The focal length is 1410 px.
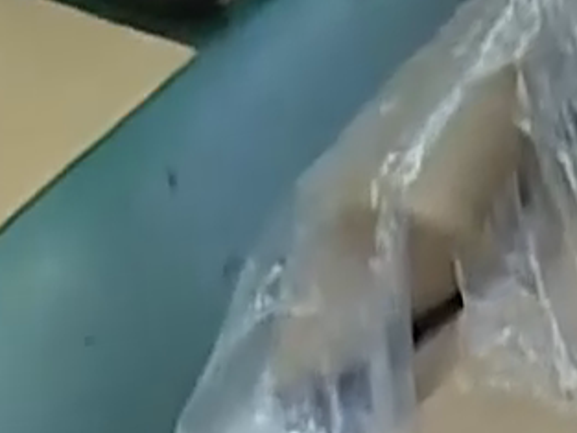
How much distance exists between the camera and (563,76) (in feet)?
2.884

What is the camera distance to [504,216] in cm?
81.9

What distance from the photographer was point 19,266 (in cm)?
96.7

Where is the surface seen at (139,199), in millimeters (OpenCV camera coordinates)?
(-113, -13, 1061)

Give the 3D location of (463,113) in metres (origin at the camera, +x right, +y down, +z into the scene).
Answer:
(0.098, -0.058, 0.802)

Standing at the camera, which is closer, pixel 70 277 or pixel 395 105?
pixel 395 105

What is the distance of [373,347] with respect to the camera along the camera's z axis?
0.767m

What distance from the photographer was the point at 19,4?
4.102ft

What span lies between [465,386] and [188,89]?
57.0 cm

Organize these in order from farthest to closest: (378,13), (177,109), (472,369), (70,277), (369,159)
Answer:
(378,13) → (177,109) → (70,277) → (369,159) → (472,369)

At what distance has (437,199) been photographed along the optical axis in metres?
0.761

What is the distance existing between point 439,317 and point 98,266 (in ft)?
0.949

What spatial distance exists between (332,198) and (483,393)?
173 millimetres

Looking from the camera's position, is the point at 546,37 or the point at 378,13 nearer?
the point at 546,37

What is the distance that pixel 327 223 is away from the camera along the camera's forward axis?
2.698 feet

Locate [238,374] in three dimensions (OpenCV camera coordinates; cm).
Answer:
(-2.8, 9.0, 80.1)

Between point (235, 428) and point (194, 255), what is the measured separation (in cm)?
28.6

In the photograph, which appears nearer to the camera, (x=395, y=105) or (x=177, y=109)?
(x=395, y=105)

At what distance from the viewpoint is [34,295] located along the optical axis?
963 millimetres

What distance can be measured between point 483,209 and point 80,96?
71.4 centimetres

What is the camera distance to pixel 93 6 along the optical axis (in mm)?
1241

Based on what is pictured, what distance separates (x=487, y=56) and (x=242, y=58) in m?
0.436

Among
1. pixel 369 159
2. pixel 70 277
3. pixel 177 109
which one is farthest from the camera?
pixel 177 109
